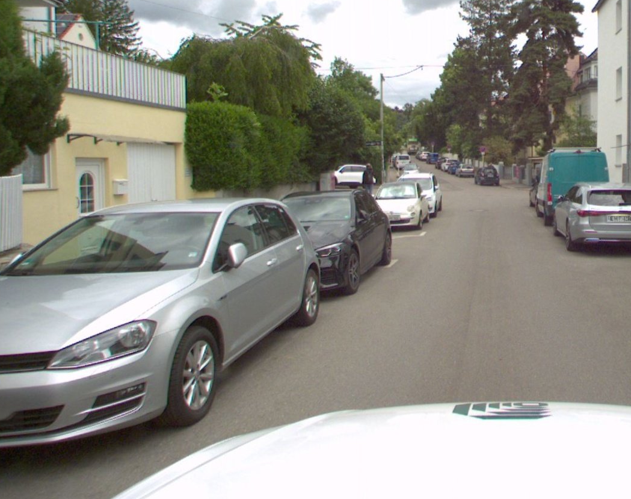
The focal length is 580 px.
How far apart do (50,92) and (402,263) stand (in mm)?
5949

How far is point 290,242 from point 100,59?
898 centimetres

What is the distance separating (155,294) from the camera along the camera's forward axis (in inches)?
168

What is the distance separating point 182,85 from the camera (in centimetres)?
1676

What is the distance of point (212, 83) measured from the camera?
19.4m

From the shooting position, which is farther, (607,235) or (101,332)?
(607,235)

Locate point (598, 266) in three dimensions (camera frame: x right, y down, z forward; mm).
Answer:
(4848, 378, 9337)

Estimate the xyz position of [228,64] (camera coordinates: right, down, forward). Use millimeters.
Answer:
(-2426, -5452, 18472)

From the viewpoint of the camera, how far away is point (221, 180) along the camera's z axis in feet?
56.0

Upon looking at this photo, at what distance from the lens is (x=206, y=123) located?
16.8m

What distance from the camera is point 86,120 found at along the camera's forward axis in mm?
13170

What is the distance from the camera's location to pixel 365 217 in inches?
374

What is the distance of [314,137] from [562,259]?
14970 millimetres

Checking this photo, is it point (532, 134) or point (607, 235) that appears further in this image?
point (532, 134)

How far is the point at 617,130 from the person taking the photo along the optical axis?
21.8m

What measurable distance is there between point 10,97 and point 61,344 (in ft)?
19.8

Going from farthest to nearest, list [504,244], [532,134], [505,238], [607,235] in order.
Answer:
[532,134]
[505,238]
[504,244]
[607,235]

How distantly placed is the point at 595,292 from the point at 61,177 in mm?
9985

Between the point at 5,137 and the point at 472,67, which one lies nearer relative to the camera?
the point at 5,137

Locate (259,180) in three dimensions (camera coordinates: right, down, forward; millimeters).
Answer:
(-1507, -2080, 18889)

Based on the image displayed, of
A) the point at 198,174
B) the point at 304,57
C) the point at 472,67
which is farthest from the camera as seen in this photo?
the point at 472,67

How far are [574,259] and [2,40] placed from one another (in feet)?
30.3

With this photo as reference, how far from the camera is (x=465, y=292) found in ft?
25.5
